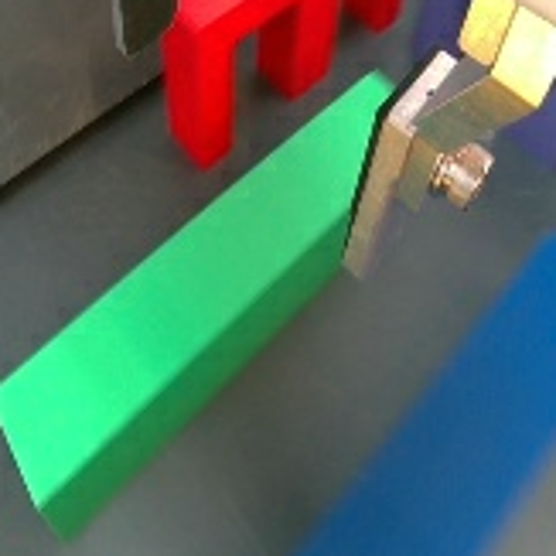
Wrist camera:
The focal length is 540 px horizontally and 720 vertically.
Estimate the extra distance from the camera to the spot at pixel 22,76 compared with the spot at pixel 117,547.
Answer: 5 cm
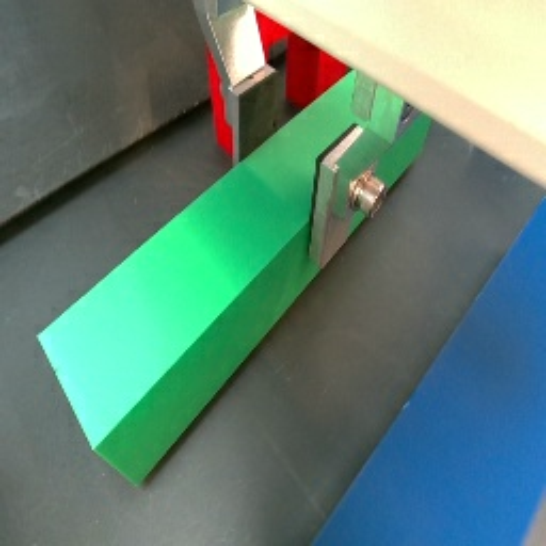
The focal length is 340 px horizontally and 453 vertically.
Estimate the extra distance from the camera to the spot at pixel 329,103 compared with the spot at pixel 489,310.
Answer: 4 cm
